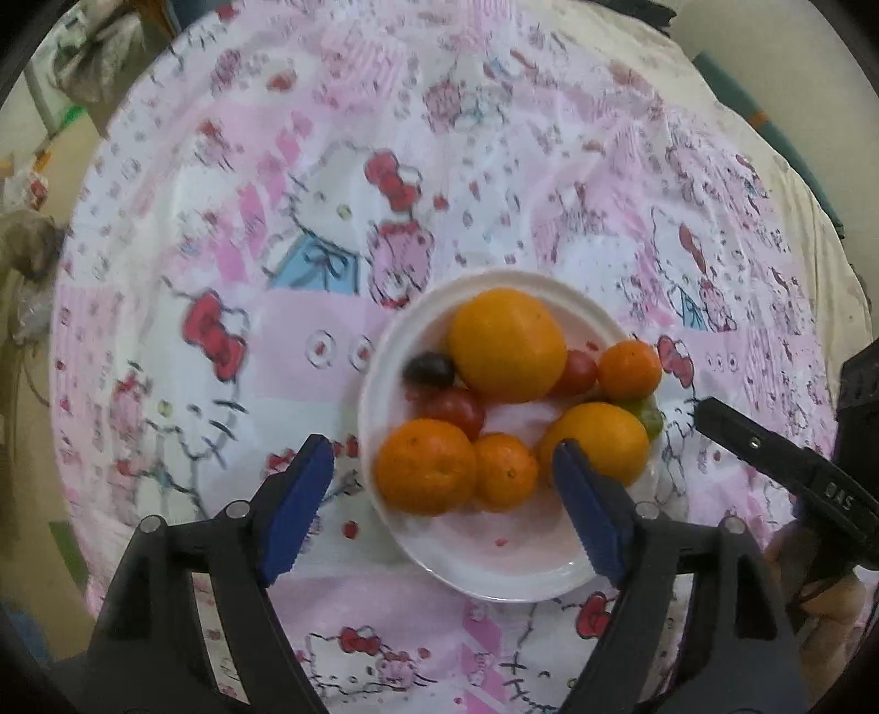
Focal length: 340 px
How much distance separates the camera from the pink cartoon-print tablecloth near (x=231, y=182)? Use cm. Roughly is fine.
17
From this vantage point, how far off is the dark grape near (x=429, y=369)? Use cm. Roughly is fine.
17
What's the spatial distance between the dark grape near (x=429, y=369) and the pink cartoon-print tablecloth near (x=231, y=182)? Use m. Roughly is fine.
0.18
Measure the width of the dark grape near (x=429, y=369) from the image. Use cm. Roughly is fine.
2
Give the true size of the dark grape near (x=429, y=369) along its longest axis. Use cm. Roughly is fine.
3
